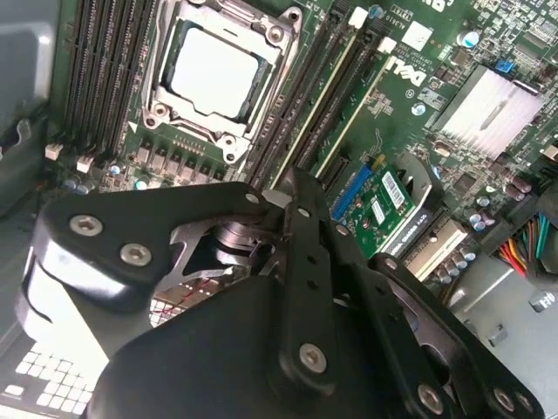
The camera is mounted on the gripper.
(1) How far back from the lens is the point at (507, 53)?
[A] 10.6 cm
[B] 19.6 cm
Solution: B
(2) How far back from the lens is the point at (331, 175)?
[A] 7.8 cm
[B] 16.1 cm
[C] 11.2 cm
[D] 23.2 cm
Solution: D
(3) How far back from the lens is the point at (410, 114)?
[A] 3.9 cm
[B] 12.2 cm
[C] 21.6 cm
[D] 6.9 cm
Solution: C
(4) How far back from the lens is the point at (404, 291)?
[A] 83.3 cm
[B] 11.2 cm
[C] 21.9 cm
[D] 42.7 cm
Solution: B
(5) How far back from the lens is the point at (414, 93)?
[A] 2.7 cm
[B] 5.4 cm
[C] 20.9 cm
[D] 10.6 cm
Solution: C
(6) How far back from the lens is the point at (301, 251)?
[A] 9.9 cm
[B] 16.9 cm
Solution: A
